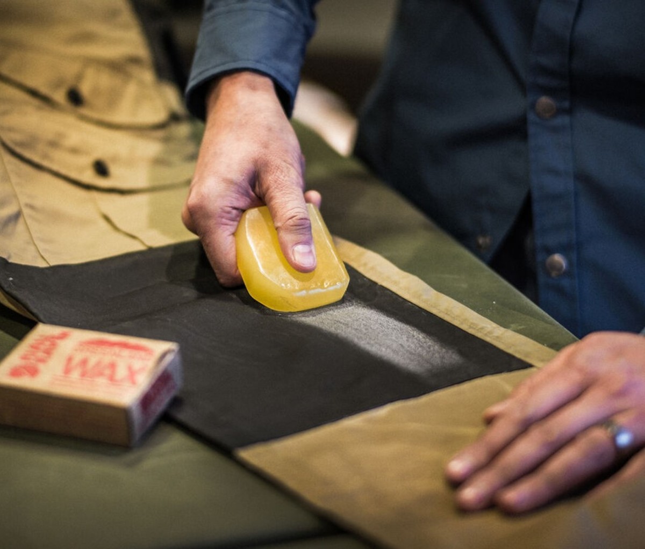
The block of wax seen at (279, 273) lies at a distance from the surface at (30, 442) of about 16.4 centimeters.
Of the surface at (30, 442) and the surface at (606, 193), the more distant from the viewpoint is the surface at (606, 193).
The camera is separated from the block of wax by 59.6 centimeters.
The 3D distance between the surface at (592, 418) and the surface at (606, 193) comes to 21.2 centimeters.
